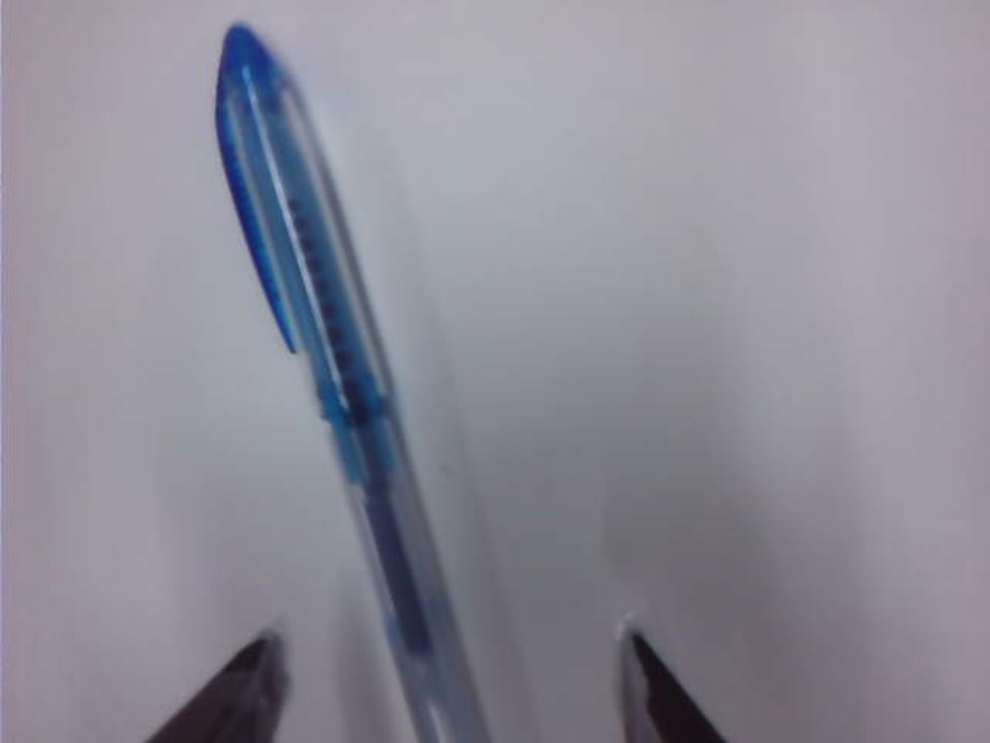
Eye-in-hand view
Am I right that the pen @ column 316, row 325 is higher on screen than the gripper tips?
yes
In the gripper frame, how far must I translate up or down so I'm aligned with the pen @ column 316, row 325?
2.1 centimetres up
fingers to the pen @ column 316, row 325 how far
6.1 centimetres
